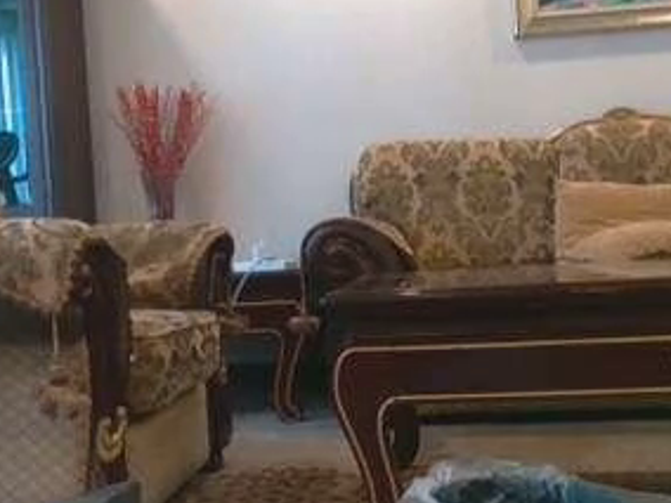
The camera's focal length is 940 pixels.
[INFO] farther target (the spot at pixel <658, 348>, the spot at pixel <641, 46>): spot at pixel <641, 46>
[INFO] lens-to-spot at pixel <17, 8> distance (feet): 12.1
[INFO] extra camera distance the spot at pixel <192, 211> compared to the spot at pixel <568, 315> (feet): 6.9
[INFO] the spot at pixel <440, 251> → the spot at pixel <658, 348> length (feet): 6.0
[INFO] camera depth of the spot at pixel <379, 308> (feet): 5.5
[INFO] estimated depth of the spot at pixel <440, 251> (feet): 11.4
